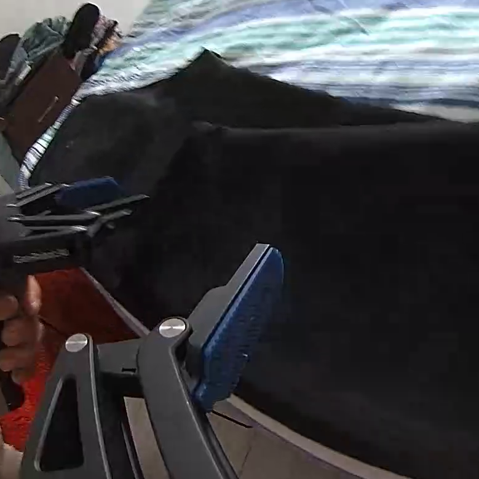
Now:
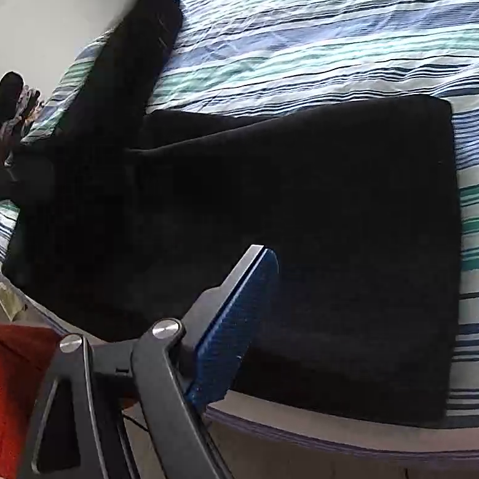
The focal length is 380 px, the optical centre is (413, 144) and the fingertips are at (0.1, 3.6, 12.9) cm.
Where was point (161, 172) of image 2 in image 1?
[250, 156]
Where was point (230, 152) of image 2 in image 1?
[346, 152]
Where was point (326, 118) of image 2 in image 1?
out of view
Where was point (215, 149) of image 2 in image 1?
[327, 146]
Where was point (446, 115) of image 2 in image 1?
out of view
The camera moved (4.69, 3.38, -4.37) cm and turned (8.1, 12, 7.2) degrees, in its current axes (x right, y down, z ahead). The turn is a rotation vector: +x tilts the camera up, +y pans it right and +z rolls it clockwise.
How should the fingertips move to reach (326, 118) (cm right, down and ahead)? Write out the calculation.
Same point in image 1: out of view, so can't triangulate
Depth by eye ≈ 21.4 cm
Right of the camera = (x − centre x) × depth / focal length = (326 − 413) × 21.4 / 380 = -4.9 cm
Down from the camera = (y − centre y) × depth / focal length = (118 − 144) × 21.4 / 380 = -1.5 cm
From the fingertips = (right, down, depth) − fingertips = (-4.9, -1.5, 21.4) − (0.1, 3.6, 12.9) = (-5.0, -5.1, 8.5) cm
If I closed now, would that point be between the fingertips? no
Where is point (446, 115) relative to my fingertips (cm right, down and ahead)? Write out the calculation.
Same point in image 1: out of view, so can't triangulate
Depth by eye ≈ 21.0 cm
Right of the camera = (x − centre x) × depth / focal length = (446 − 413) × 21.0 / 380 = 1.8 cm
Down from the camera = (y − centre y) × depth / focal length = (115 − 144) × 21.0 / 380 = -1.6 cm
From the fingertips = (right, down, depth) − fingertips = (1.8, -1.6, 21.0) − (0.1, 3.6, 12.9) = (1.7, -5.2, 8.1) cm
If I closed now, would that point be between the fingertips? no
